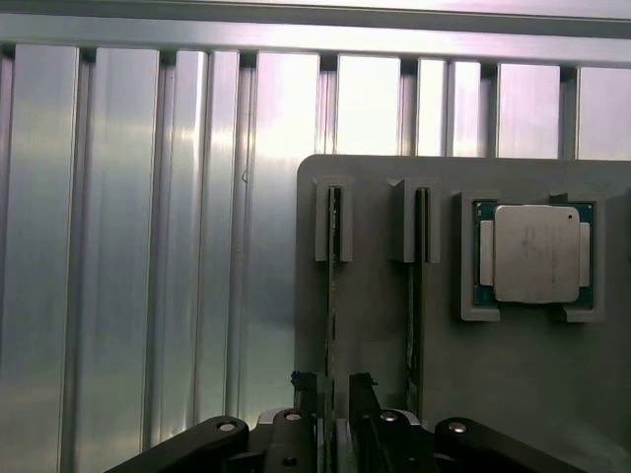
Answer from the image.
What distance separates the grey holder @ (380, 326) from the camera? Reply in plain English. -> 180 millimetres from the camera.
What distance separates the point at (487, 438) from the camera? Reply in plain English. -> 93 millimetres from the camera.
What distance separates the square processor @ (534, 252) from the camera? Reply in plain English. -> 168 millimetres from the camera.
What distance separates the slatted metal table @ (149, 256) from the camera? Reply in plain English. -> 189 millimetres from the camera.
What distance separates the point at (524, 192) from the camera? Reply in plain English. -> 183 millimetres from the camera.
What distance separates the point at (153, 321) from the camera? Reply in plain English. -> 189 millimetres from the camera.
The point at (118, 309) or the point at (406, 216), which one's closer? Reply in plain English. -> The closer one is the point at (406, 216).
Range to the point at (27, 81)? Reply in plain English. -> It's roughly 190 millimetres from the lens.
